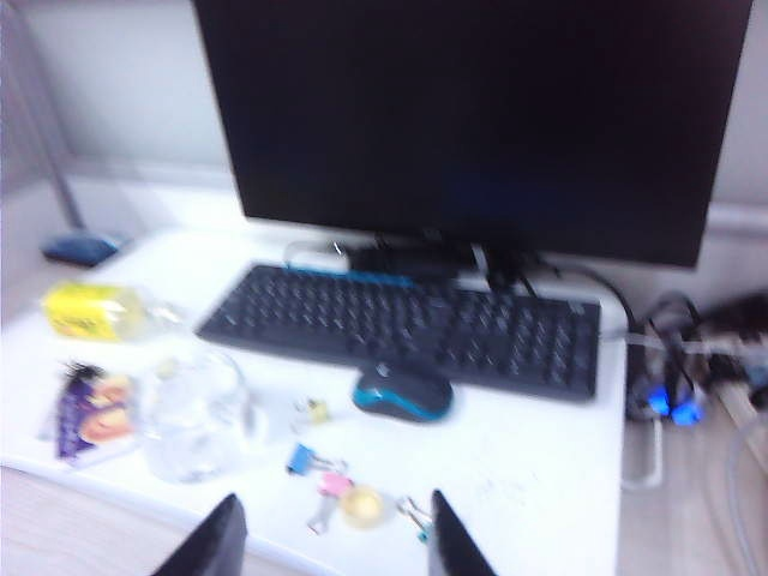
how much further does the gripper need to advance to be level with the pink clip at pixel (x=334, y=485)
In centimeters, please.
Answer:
23
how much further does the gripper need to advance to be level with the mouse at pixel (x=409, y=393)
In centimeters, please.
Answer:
31
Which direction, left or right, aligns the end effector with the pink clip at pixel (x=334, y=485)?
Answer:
left
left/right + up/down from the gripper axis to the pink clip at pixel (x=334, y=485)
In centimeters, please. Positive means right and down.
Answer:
-4, 29
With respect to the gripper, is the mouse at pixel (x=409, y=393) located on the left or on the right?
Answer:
right
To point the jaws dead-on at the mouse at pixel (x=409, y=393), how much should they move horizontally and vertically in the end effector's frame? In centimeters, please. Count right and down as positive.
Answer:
2, 26
